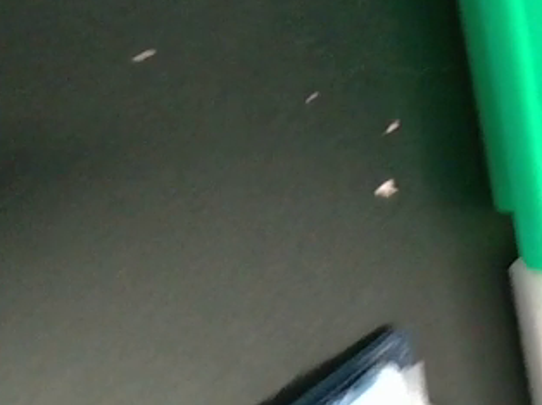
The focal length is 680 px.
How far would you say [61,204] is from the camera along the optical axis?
132 mm

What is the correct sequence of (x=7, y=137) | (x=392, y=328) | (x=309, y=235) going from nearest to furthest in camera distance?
(x=7, y=137), (x=309, y=235), (x=392, y=328)

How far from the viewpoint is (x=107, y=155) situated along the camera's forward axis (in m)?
0.137

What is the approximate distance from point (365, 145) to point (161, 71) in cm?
6.4

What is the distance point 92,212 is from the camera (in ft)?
0.444

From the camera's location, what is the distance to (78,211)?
13.3cm

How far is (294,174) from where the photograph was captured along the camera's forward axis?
0.553 ft

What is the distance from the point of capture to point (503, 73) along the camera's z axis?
0.181 meters

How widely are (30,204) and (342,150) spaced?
82 millimetres

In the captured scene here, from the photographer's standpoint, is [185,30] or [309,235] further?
[309,235]

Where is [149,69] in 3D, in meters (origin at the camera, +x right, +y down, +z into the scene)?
(-0.024, -0.027, 0.143)

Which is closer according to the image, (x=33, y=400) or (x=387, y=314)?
(x=33, y=400)

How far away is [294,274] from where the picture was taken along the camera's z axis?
0.169 metres

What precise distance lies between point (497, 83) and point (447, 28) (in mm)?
34

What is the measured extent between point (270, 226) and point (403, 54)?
0.069 m

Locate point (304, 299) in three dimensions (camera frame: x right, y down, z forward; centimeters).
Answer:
(0.9, 2.4, 17.1)

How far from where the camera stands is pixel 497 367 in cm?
22.9

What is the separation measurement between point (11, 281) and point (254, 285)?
0.055 m

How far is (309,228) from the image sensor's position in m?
0.172

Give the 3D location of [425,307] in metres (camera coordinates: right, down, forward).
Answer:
(0.047, 0.032, 0.202)

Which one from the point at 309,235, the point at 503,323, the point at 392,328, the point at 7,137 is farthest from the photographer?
the point at 503,323

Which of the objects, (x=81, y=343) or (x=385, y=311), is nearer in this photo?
(x=81, y=343)

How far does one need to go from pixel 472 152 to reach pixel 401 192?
1.52 inches
